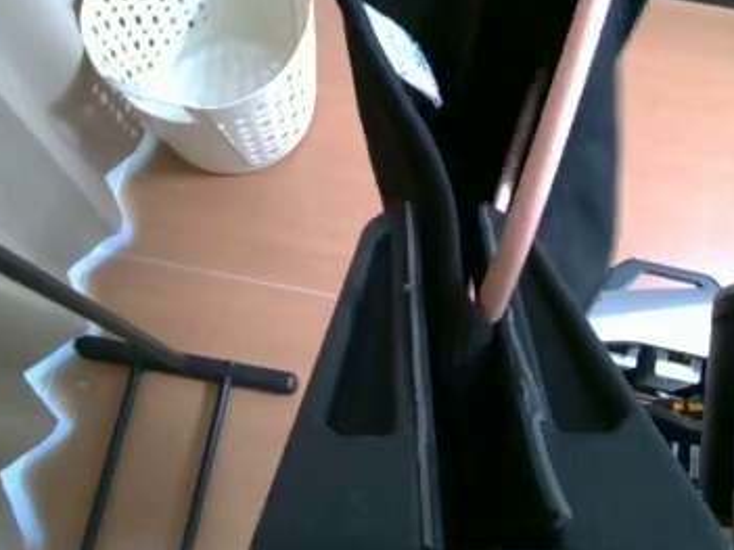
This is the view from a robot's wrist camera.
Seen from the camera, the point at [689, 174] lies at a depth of 4.4ft.
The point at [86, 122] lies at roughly 3.9ft from the camera.
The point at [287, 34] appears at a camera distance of 4.4ft.
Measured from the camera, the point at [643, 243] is 4.2ft away.
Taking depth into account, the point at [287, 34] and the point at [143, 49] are 0.9ft apart.
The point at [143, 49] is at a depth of 4.2ft.
